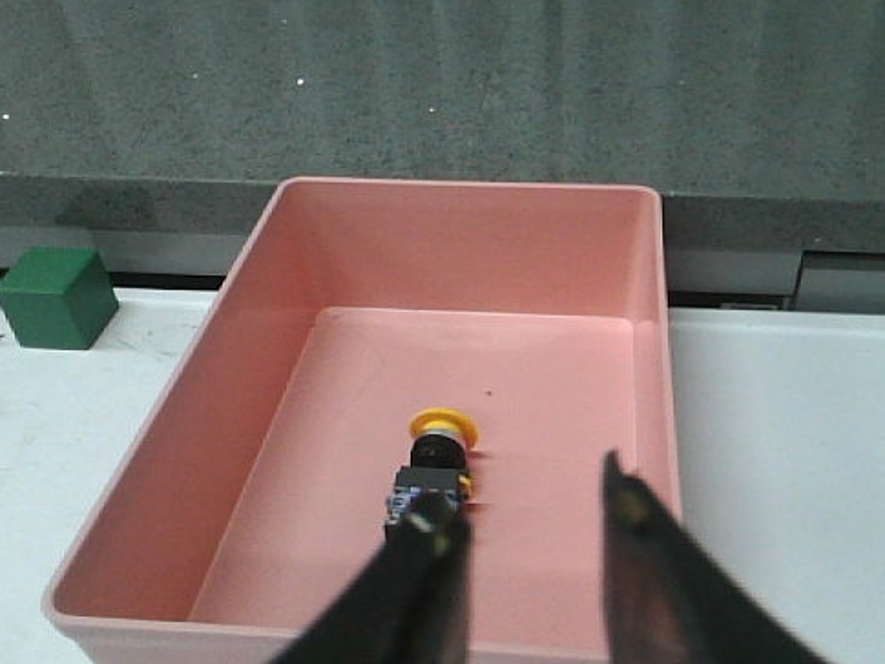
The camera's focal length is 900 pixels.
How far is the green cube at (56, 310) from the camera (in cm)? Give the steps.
Physical size ≈ 6.6 cm
Opposite edges: (56, 249), (56, 347)
Size in the image = 347 - 249 = 98 px
Distance from the camera = focal length * physical size / size in the image = 900 * 6.6 / 98 = 60.6 cm
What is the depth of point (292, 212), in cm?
57.1
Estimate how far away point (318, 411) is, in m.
0.548
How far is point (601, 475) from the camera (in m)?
0.501
